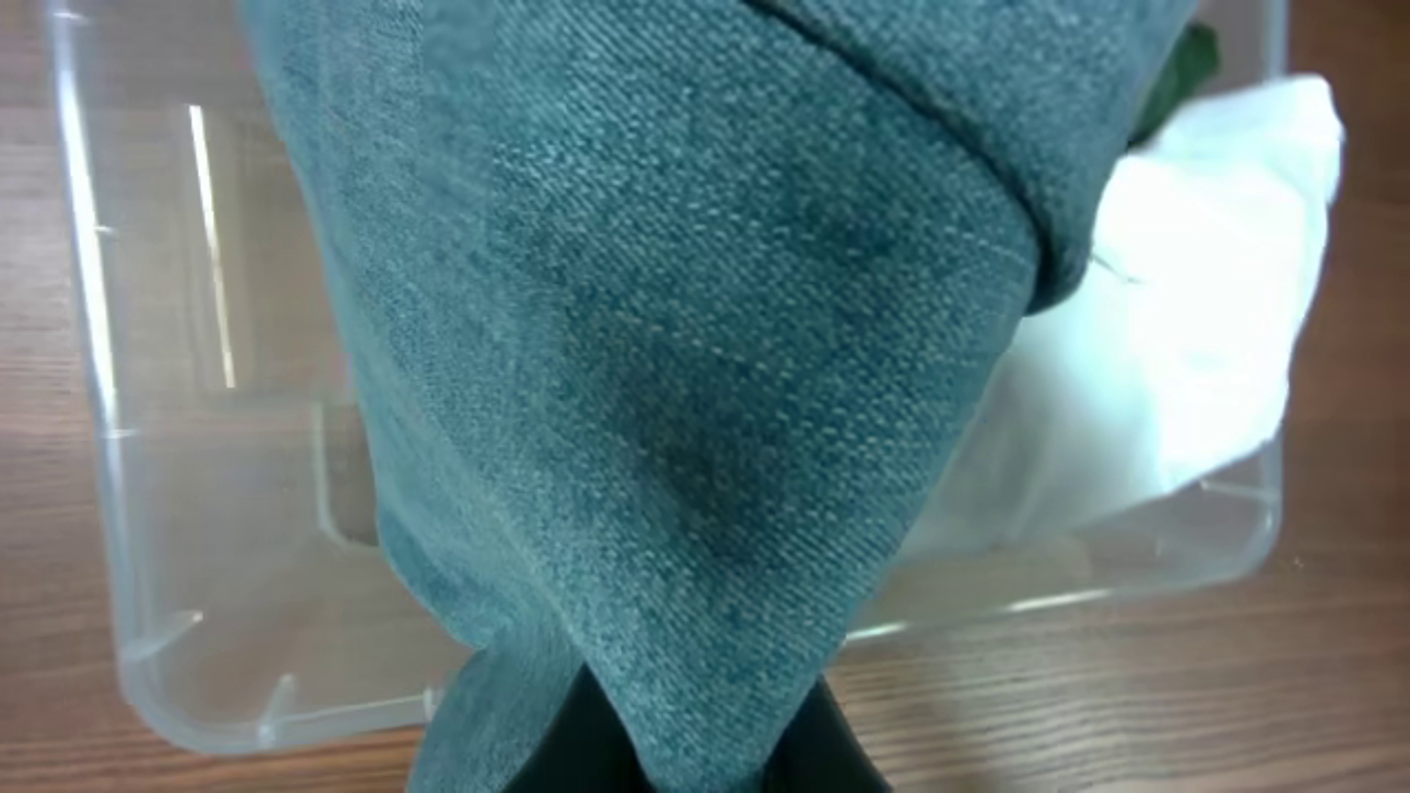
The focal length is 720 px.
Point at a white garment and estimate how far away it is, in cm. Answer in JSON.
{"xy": [1190, 331], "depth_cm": 25.7}
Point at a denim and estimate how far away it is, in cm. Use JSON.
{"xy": [686, 331], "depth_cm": 6.4}
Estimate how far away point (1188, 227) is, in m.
0.26
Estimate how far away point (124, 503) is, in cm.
18.1
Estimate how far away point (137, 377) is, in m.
0.29
